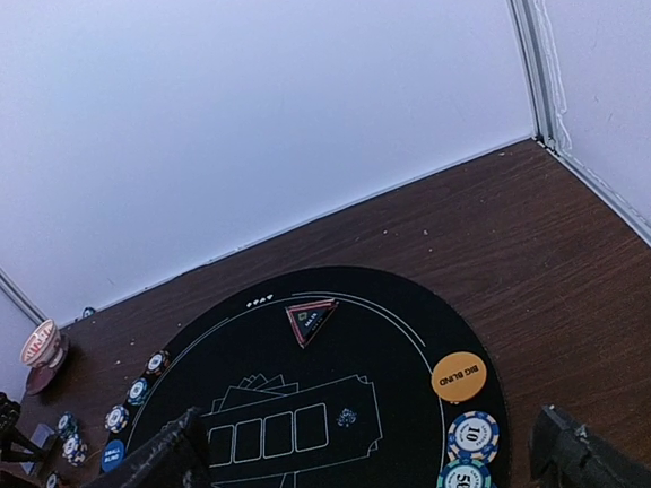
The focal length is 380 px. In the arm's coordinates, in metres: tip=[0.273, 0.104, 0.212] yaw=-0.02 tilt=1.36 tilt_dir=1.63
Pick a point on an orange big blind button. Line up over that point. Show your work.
Orange big blind button: pixel (460, 372)
Where the gripper would land: below the image
Error right in the image ≈ 0.004 m
Error up in the image ≈ 0.137 m
Image right, in the arm's axes = (cos(yaw), sin(yaw)) = (cos(-0.02), sin(-0.02)) = (1.000, -0.020)
Image up, in the arm's axes = (-sin(yaw), cos(yaw)) = (0.020, 1.000)
Move = error right × image right + error up × image up = 0.004 × (1.000, -0.020) + 0.137 × (0.020, 1.000) = (0.007, 0.137) m
Target = tip + move = (0.273, 0.104) + (0.007, 0.137) = (0.280, 0.241) m
Length of the move = √(0.007² + 0.137²) = 0.137 m
Lined up before moving (within 0.02 m)? 0.137 ≥ 0.02, so no
